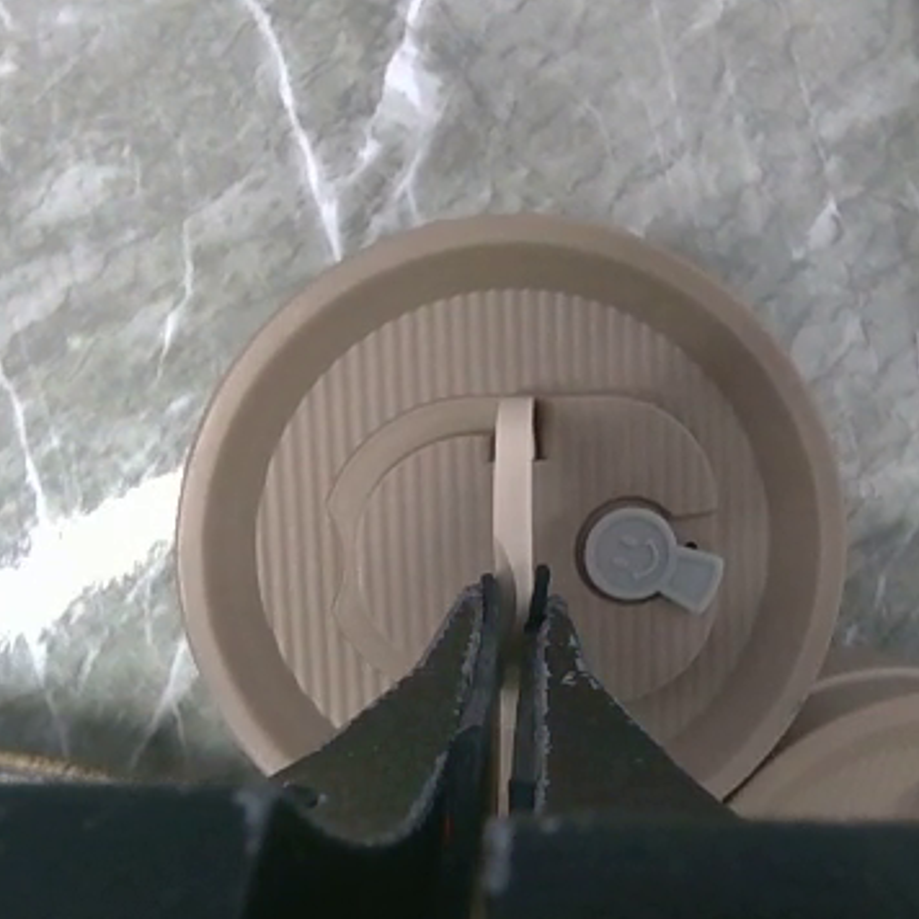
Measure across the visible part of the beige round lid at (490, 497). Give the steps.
Real size ≈ 11.1 cm
Edge pixels: (186, 482), (841, 515)
Apparent size = sqrt((841 - 186)^2 + (515 - 482)^2) = 656 px
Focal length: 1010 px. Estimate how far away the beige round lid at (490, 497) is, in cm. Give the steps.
Distance from the camera = focal length * real size / apparent size = 1010 * 11.1 / 656 = 17.1 cm
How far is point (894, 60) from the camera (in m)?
0.25
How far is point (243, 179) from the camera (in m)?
0.23
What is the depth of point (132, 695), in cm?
22.9
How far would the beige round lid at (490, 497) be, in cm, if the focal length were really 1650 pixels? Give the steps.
Distance from the camera = focal length * real size / apparent size = 1650 * 11.1 / 656 = 27.9 cm
